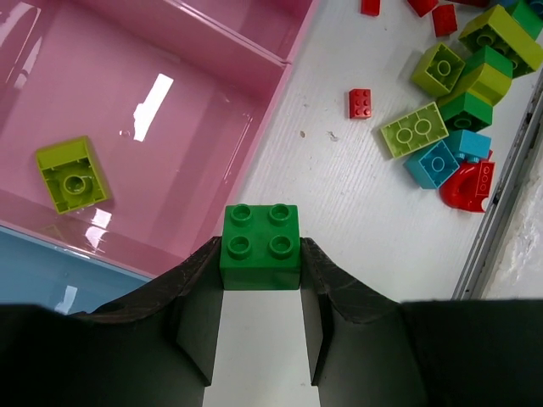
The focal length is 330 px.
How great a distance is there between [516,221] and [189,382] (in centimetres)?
37.7

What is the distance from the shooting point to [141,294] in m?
0.083

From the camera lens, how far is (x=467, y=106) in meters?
0.274

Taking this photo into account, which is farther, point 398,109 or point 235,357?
point 398,109

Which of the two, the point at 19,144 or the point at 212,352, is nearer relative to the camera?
the point at 212,352

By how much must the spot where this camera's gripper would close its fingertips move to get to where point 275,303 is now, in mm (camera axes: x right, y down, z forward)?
(7, 65, 134)

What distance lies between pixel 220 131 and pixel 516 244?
0.320 m

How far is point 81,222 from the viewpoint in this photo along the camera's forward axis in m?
0.236

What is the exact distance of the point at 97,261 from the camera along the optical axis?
0.183 m

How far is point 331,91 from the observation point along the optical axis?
0.934 ft

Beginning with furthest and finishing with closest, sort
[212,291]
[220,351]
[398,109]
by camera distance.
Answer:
1. [398,109]
2. [220,351]
3. [212,291]

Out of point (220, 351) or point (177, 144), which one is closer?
point (177, 144)

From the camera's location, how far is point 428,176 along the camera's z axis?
11.34 inches

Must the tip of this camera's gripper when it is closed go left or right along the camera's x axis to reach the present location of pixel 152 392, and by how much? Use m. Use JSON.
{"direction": "left", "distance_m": 0.019}

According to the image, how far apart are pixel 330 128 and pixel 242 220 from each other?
17.9 centimetres

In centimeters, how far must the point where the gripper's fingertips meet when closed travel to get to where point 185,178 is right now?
12.9

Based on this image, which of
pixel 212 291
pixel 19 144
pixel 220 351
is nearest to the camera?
pixel 212 291

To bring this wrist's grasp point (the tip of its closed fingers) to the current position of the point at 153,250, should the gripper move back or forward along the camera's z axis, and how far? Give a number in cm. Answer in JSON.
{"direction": "forward", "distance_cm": 9.7}

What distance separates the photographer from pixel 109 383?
5.2 centimetres

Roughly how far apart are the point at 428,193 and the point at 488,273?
0.366 feet

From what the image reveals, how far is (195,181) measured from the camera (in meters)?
0.258

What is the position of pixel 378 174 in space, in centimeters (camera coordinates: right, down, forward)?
(9.5, -3.1, 30.0)

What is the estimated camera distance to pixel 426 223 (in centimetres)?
31.6

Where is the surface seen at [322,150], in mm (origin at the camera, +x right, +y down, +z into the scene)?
(42, -50, 286)

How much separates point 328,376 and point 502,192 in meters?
0.351

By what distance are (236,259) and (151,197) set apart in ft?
0.482

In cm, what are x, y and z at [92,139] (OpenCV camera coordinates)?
(-13.1, -5.0, 23.8)
